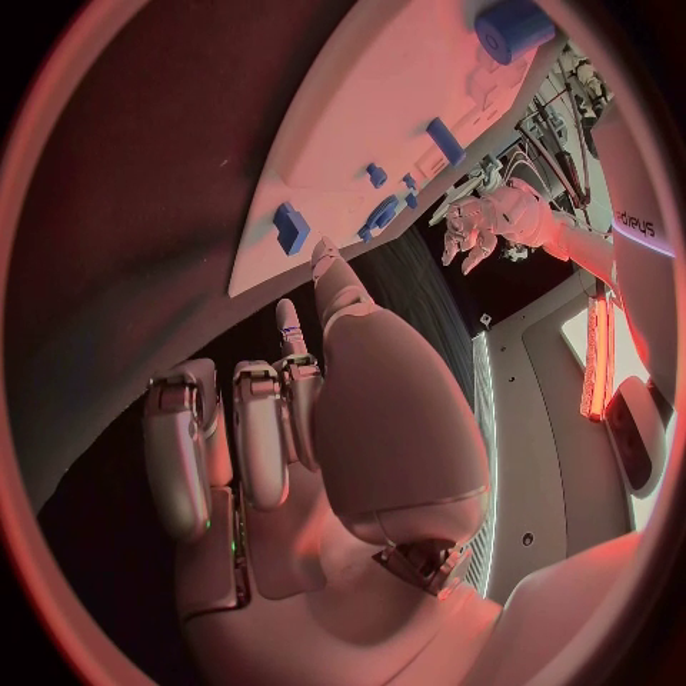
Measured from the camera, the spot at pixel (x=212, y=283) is 5 inches away.
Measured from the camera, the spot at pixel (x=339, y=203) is 7 inches away.
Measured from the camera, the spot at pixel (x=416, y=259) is 75 inches away.
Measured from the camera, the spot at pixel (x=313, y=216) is 6 inches away.
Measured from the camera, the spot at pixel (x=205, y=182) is 3 inches away.
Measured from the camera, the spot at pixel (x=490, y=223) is 11 inches away.
